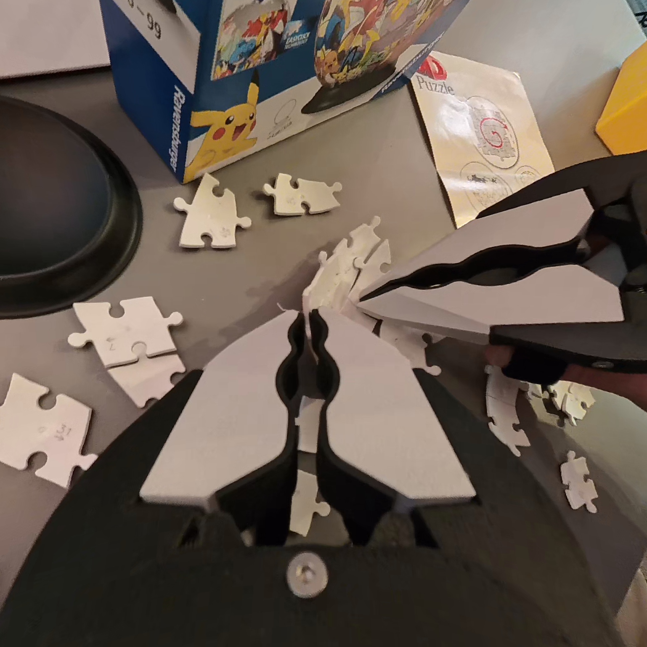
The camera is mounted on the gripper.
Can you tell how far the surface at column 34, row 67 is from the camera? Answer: About 5.6 inches
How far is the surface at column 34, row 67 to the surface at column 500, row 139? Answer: About 12.2 inches
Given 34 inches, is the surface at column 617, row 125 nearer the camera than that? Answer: Yes
